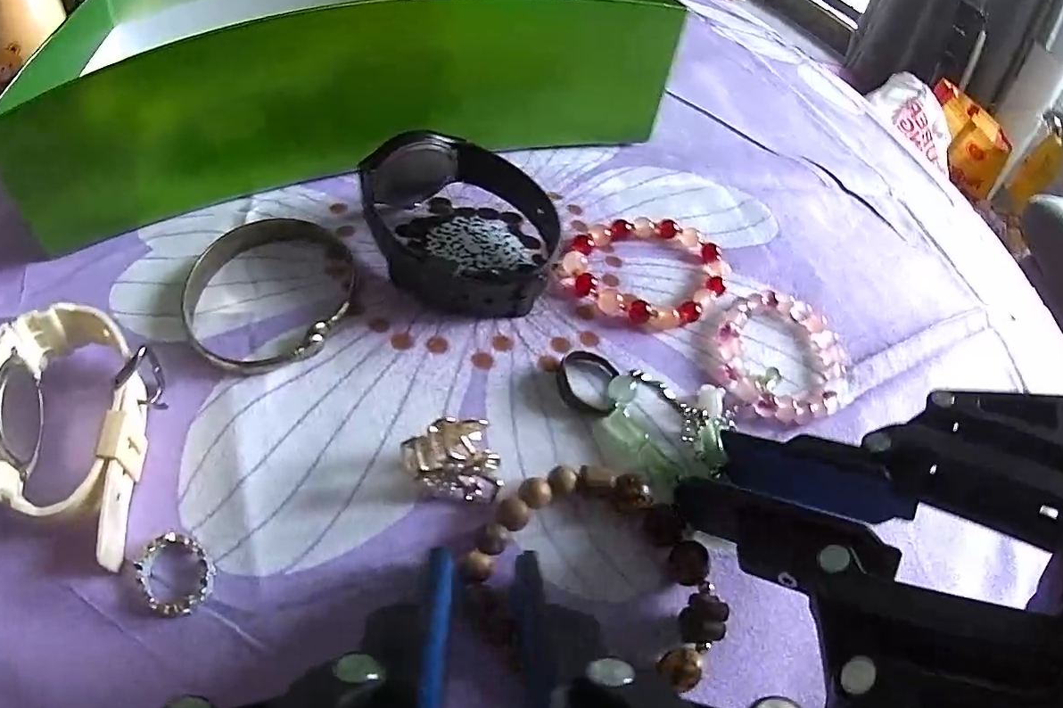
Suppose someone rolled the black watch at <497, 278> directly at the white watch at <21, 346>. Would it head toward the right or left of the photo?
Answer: Left
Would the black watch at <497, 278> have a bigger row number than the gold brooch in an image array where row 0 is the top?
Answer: No
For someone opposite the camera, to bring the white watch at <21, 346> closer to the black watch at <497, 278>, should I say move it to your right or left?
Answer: Left
